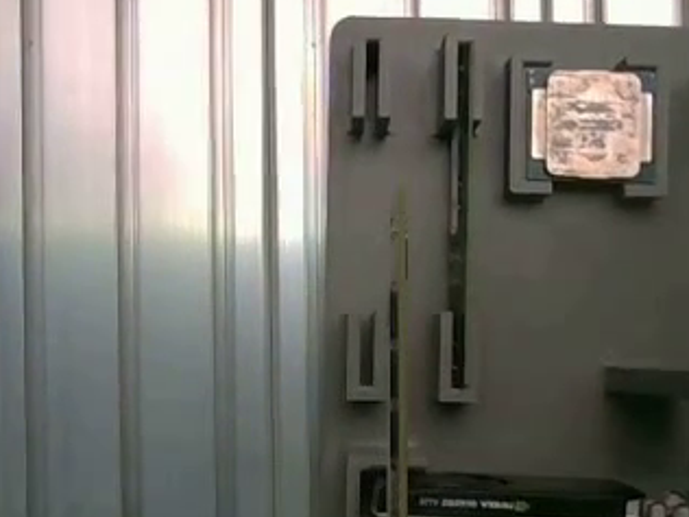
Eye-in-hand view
1. how far away is the point at x=644, y=265 from the camera in this shot
In centimetres, please.
35.9 cm
2. Measure the point at x=554, y=319 to the point at x=644, y=265, straight line. In centimetres, please.
4.4 cm
3. Determine the distance from the point at x=461, y=260 to the point at x=59, y=46. In centimetres, please.
19.2 cm
